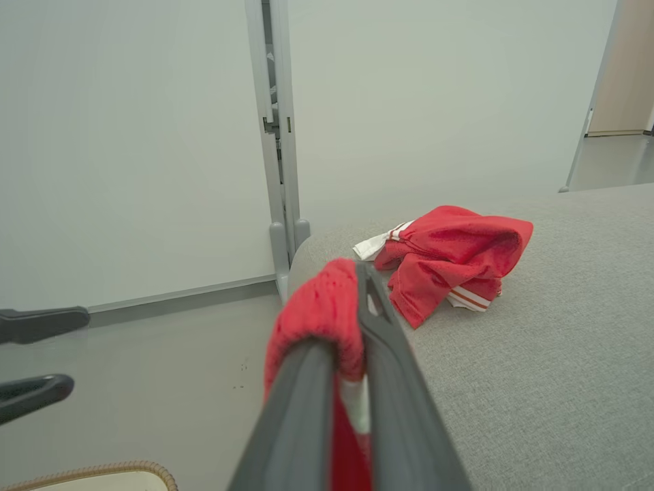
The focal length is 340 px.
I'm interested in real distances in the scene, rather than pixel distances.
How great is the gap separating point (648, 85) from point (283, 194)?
361.3 cm

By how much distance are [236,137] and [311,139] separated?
17.8 centimetres

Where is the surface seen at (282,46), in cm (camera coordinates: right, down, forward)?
(-9.7, -43.0, 72.0)

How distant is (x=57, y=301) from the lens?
824 millimetres

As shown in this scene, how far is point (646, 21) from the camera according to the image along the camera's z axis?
239.5 cm

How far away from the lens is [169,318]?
92.1 centimetres

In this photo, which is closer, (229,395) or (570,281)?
(570,281)

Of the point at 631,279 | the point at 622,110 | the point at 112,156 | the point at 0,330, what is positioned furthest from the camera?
the point at 622,110

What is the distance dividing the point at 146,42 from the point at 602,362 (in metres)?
0.869

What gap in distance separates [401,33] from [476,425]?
2.666 ft

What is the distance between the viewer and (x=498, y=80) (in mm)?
874

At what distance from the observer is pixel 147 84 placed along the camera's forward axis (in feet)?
2.250

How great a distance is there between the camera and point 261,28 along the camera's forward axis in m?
0.697

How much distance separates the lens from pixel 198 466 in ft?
1.875

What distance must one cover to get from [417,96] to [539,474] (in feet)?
2.690

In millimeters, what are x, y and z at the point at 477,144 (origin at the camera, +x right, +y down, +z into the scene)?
(431, -290, 943)

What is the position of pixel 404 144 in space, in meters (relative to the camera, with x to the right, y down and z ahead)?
(0.206, -0.268, 0.885)

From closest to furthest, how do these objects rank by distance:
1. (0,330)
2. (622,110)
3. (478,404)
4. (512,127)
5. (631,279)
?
(0,330), (478,404), (631,279), (512,127), (622,110)

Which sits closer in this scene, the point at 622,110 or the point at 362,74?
the point at 362,74

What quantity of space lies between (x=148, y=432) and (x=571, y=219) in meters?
0.842

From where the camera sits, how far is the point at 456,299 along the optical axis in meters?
0.355

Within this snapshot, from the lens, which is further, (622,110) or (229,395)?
(622,110)

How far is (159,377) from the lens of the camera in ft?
2.432
